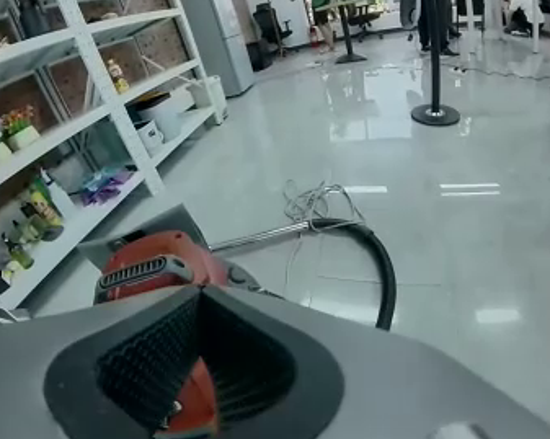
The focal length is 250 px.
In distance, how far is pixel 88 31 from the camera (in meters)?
0.69

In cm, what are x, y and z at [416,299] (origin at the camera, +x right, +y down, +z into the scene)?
(37.4, 21.2, 63.8)

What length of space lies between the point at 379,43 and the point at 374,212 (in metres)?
3.83

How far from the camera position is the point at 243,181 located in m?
1.19

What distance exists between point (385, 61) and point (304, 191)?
2358 mm

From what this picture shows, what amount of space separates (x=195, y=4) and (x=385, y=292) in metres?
2.74

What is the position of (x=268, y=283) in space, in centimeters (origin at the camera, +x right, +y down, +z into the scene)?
(-1.6, 19.3, 75.8)

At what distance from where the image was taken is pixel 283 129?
61.51 inches

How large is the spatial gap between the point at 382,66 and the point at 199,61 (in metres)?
1.88

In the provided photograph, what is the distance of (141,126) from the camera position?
1.22 metres

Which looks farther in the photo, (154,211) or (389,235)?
(154,211)

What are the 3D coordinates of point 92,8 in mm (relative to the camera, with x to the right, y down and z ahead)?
(-1279, -1561, 1073)

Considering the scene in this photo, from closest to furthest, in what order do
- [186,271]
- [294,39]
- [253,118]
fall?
1. [186,271]
2. [253,118]
3. [294,39]

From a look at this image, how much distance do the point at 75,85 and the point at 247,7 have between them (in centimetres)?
432.2

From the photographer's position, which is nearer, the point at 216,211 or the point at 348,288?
the point at 348,288

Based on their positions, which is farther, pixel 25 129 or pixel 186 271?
pixel 25 129

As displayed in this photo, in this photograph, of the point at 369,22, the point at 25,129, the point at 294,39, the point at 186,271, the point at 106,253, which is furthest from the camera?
the point at 294,39

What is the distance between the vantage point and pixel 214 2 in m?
1.78

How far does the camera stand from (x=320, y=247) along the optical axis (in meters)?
0.82

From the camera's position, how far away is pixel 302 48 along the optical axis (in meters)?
4.30

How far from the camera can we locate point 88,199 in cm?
97.2

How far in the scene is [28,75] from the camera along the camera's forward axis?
80.5 cm

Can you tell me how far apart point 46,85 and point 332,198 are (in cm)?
169.6
